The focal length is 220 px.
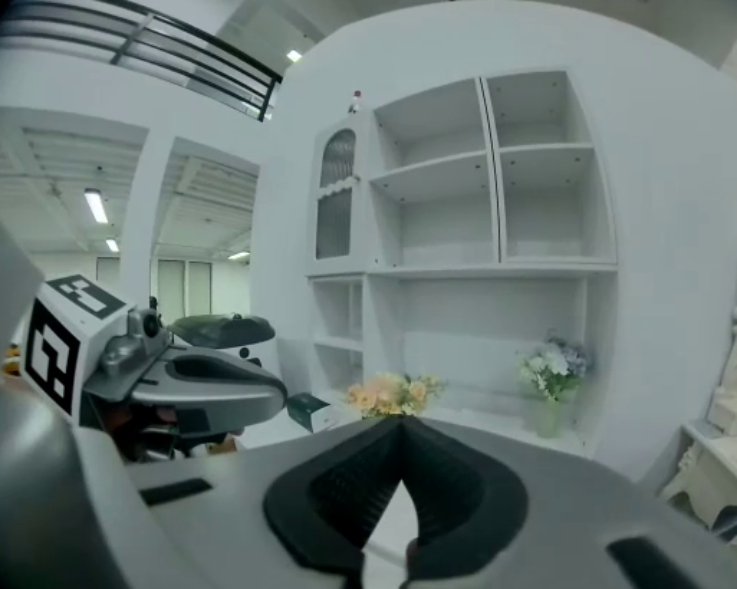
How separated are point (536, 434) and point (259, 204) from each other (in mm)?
2342

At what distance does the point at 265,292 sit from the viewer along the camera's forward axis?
65.09 inches

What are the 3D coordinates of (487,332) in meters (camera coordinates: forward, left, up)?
(0.706, -0.436, -0.138)

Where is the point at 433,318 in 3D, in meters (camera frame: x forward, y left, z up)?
(0.839, -0.261, -0.095)

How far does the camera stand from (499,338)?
67.9 cm

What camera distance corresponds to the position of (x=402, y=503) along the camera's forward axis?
34.0 cm

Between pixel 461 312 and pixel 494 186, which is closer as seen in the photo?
pixel 494 186

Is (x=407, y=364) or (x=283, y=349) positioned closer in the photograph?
(x=407, y=364)

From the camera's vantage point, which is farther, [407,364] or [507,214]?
[407,364]

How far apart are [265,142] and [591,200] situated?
2.48m

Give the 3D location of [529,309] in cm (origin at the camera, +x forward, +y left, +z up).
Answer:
(61.9, -55.3, -4.6)

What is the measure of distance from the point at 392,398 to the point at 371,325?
0.33 m

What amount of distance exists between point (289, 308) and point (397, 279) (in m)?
0.86

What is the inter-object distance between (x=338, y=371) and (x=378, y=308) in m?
0.43

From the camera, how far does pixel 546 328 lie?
0.58 meters

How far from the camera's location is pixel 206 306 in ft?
20.46

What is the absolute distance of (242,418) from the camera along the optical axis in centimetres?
12.5

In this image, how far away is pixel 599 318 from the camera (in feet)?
1.27

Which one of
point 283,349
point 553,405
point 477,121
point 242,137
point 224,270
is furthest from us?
point 224,270

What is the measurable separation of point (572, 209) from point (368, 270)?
2.434 ft

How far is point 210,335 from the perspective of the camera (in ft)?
3.04

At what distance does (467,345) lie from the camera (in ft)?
2.46

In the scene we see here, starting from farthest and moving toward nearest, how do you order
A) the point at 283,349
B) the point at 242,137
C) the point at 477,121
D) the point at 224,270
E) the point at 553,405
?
the point at 224,270 → the point at 242,137 → the point at 283,349 → the point at 477,121 → the point at 553,405
